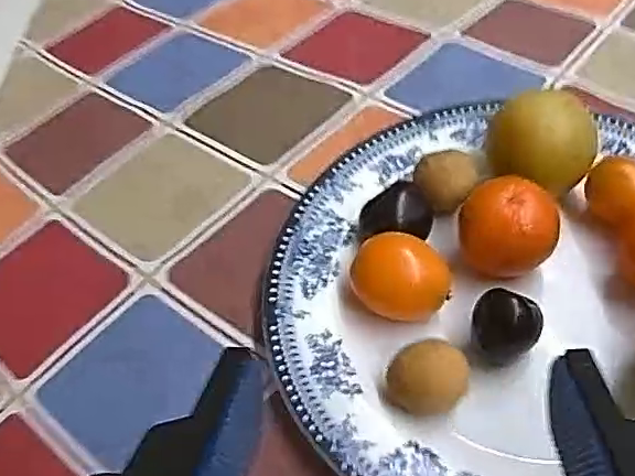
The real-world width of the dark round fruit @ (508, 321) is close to 2.5 centimetres.
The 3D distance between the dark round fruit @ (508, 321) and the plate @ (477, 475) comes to 5.3 centimetres.
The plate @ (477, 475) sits 20.1 centimetres from the camera.
